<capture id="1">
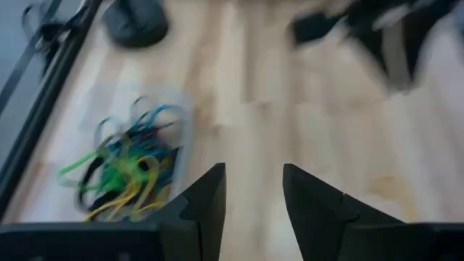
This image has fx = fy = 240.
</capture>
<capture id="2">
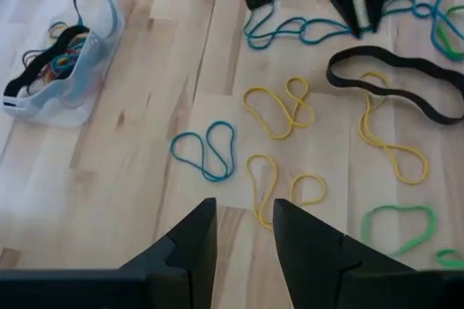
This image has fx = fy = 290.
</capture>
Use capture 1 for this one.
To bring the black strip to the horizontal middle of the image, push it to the right.
